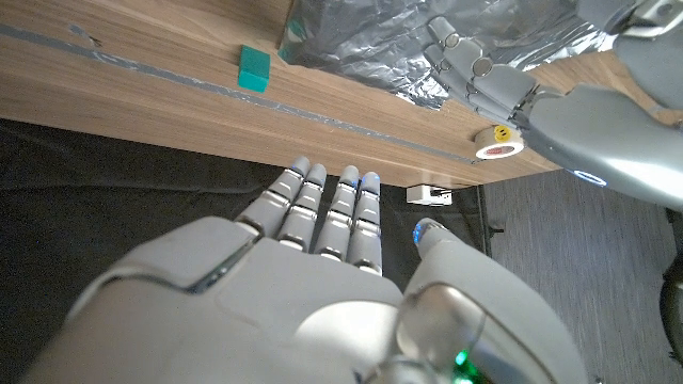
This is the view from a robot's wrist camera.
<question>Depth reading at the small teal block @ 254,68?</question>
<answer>22.4 centimetres</answer>
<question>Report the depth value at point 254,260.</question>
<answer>6.7 centimetres</answer>
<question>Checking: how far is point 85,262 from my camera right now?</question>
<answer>39.6 centimetres</answer>
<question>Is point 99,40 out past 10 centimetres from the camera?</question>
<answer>yes</answer>
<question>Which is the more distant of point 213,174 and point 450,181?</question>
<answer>point 450,181</answer>
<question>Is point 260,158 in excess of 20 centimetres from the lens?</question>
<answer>yes</answer>
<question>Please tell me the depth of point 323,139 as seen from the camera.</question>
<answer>41.9 centimetres</answer>
